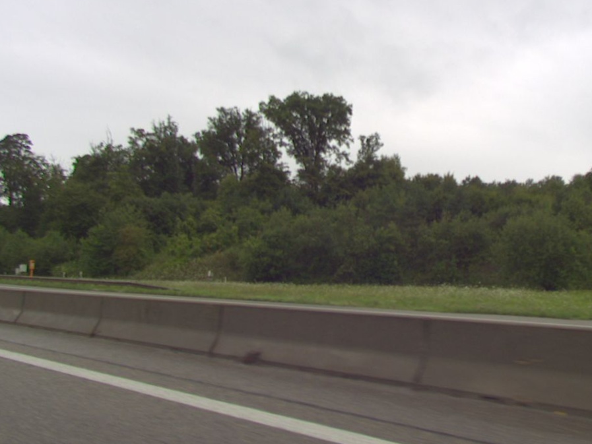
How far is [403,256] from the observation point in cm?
7886

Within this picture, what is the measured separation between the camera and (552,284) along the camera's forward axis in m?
49.2

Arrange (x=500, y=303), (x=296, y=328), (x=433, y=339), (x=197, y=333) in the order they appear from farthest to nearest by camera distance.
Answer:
1. (x=500, y=303)
2. (x=197, y=333)
3. (x=296, y=328)
4. (x=433, y=339)

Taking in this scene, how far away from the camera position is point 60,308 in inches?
583

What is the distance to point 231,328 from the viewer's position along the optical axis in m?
10.2

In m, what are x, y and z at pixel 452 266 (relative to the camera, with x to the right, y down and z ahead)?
(18.73, 5.13, 76.97)

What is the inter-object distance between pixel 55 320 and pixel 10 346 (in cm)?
284

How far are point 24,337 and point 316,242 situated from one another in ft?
212

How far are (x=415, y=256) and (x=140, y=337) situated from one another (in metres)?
68.2

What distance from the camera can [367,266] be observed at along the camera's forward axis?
7794 cm

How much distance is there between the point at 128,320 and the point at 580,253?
44814mm

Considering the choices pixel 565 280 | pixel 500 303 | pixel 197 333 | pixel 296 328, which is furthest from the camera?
pixel 565 280

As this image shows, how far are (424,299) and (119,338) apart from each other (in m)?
26.4

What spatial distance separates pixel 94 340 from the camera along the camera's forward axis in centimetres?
1272

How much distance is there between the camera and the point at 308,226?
79.4 m

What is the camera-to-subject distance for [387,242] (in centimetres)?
7770

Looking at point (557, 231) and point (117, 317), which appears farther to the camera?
point (557, 231)

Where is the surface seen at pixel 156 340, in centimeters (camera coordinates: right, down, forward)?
(-238, 200, 1156)

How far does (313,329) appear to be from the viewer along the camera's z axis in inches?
348

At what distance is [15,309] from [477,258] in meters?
67.8

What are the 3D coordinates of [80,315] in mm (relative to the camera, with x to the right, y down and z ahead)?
(-4400, 1886, 14000)

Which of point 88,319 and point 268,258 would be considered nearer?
point 88,319

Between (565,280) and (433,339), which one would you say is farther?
(565,280)
